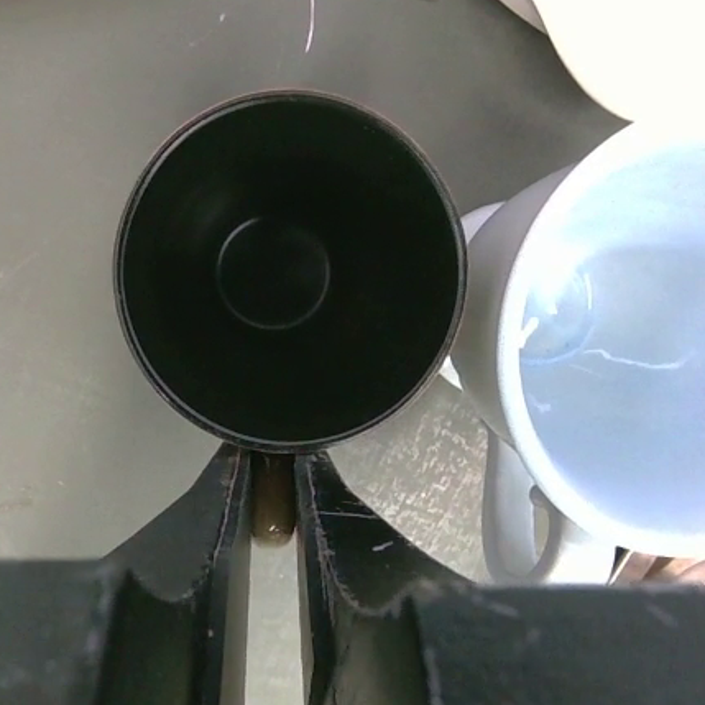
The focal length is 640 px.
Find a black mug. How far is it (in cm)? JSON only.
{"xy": [291, 245], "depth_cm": 15.0}
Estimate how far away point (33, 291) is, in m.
0.201
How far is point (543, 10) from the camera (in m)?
0.174
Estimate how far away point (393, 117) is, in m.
0.199
